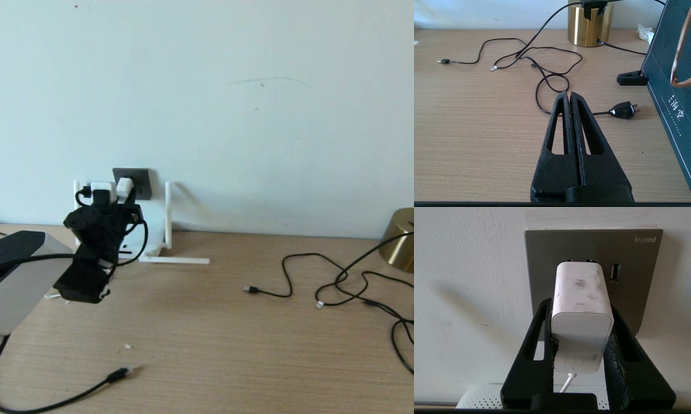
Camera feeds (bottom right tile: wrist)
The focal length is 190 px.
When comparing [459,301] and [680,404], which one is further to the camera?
[680,404]

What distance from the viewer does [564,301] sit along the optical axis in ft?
0.298

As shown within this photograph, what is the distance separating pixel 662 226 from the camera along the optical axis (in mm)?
114

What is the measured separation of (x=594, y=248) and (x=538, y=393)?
9.1cm

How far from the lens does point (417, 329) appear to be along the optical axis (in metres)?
0.174

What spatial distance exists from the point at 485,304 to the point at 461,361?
0.075m

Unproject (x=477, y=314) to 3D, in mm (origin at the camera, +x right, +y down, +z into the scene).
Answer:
(-63, 4, 160)

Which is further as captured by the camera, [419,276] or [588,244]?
[419,276]

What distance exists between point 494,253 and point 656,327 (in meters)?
0.136

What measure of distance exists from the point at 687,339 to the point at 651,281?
6.8 centimetres

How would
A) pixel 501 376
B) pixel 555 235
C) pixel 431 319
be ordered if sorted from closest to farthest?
pixel 555 235 → pixel 431 319 → pixel 501 376

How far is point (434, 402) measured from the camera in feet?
0.725

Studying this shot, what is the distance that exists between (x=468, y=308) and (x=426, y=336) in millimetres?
57

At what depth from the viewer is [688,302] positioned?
13.5cm

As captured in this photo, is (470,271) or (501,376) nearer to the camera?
(470,271)

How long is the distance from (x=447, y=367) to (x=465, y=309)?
7.8 cm

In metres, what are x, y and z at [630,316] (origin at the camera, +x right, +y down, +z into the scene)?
(0.057, 0.004, 0.137)

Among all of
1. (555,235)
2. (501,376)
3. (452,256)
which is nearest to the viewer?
(555,235)

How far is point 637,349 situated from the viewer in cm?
8.1

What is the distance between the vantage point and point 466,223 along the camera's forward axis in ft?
0.414

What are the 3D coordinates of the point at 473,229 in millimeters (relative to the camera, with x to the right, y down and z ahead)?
(-53, -54, 127)

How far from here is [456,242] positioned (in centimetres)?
13.3

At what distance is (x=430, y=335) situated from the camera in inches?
6.93
